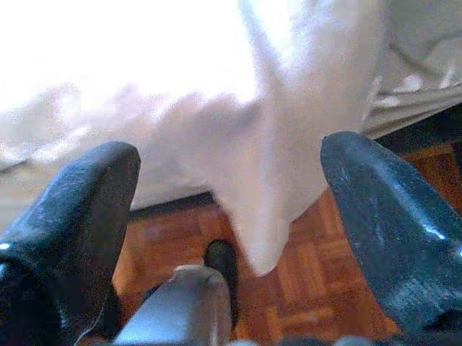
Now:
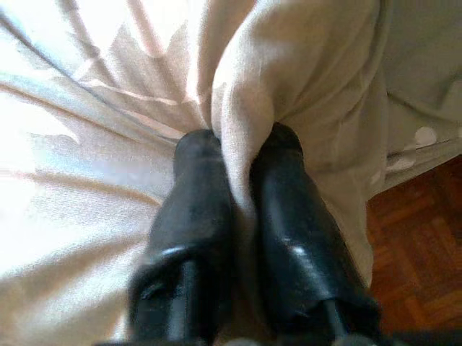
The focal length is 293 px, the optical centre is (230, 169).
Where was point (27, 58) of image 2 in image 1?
out of view
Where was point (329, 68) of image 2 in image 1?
out of view
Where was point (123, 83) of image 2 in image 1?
out of view
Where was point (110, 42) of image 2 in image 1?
out of view
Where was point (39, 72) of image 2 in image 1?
out of view
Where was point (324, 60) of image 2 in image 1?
out of view
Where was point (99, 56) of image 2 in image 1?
out of view
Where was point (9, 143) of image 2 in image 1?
out of view
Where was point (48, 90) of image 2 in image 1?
out of view
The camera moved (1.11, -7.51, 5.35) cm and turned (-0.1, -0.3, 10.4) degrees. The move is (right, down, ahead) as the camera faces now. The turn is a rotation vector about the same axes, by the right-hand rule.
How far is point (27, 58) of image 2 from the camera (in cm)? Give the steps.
Match in image 1: out of view, so can't triangulate
Estimated depth ≈ 9.6 cm
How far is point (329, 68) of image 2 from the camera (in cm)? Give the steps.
Match in image 1: out of view, so can't triangulate
Estimated depth ≈ 8.8 cm
